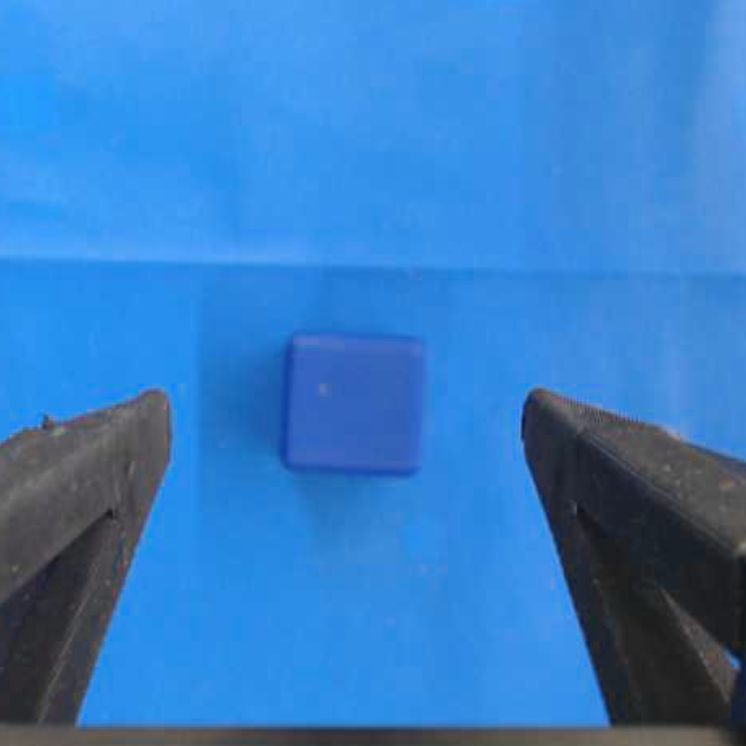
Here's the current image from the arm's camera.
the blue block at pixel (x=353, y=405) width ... 4.0 centimeters
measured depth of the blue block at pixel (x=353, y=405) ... 29.0 centimeters
